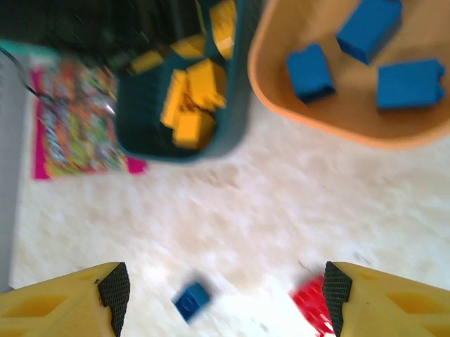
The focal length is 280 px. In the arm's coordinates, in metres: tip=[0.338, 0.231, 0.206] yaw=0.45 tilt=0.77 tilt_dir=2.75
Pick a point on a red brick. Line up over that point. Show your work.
Red brick: pixel (313, 309)
Spot straight below the gripper: (338, 226)
Offset right in the image ≈ -0.021 m
Offset up in the image ≈ -0.073 m
Image right, in the arm's axes = (cos(yaw), sin(yaw)) = (cos(0.45), sin(0.45)) = (0.900, 0.435)
Image up, in the arm's axes = (-sin(yaw), cos(yaw)) = (-0.435, 0.900)
Move = offset right × image right + offset up × image up = -0.021 × (0.900, 0.435) + (-0.073) × (-0.435, 0.900) = (0.013, -0.075) m
New position = tip + move = (0.338, 0.231) + (0.013, -0.075) = (0.351, 0.156) m
Length of the move = √(0.013² + (-0.075)²) = 0.076 m
Lined up already (within 0.02 m)? 0.076 ≥ 0.02, so no
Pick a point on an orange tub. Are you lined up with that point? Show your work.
Orange tub: pixel (337, 130)
Spot straight below the gripper: (338, 226)
Offset right in the image ≈ 0.015 m
Offset up in the image ≈ 0.074 m
Image right, in the arm's axes = (cos(yaw), sin(yaw)) = (cos(0.45), sin(0.45)) = (0.900, 0.435)
Image up, in the arm's axes = (-sin(yaw), cos(yaw)) = (-0.435, 0.900)
Move = offset right × image right + offset up × image up = 0.015 × (0.900, 0.435) + 0.074 × (-0.435, 0.900) = (-0.019, 0.073) m
New position = tip + move = (0.338, 0.231) + (-0.019, 0.073) = (0.319, 0.304) m
Length of the move = √((-0.019)² + 0.073²) = 0.075 m
Lined up (within 0.02 m)? 0.075 ≥ 0.02, so no
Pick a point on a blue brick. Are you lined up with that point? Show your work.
Blue brick: pixel (191, 300)
Spot straight below the gripper: (338, 226)
Offset right in the image ≈ -0.158 m
Offset up in the image ≈ -0.089 m
Image right, in the arm's axes = (cos(yaw), sin(yaw)) = (cos(0.45), sin(0.45)) = (0.900, 0.435)
Image up, in the arm's axes = (-sin(yaw), cos(yaw)) = (-0.435, 0.900)
Move = offset right × image right + offset up × image up = -0.158 × (0.900, 0.435) + (-0.089) × (-0.435, 0.900) = (-0.103, -0.149) m
New position = tip + move = (0.338, 0.231) + (-0.103, -0.149) = (0.235, 0.082) m
Length of the move = √((-0.103)² + (-0.149)²) = 0.181 m
Lined up (within 0.02 m)? 0.181 ≥ 0.02, so no
